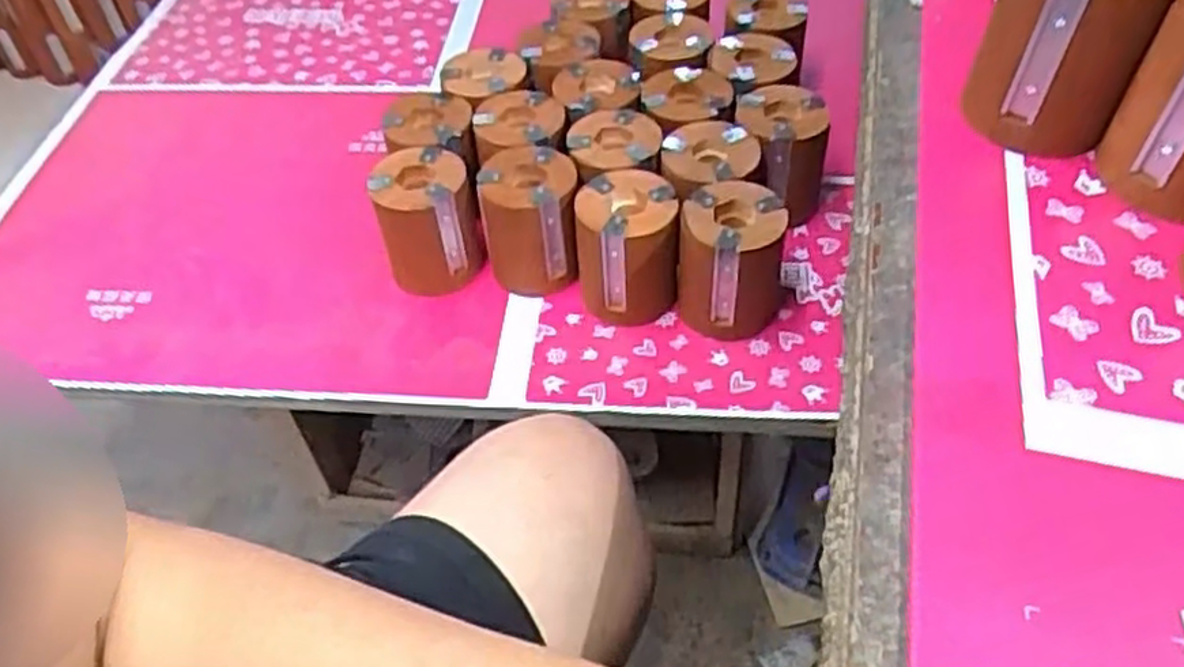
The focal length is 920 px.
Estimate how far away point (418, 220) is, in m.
0.74
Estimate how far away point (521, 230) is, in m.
0.73
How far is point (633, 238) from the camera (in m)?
0.71
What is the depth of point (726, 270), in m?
0.69
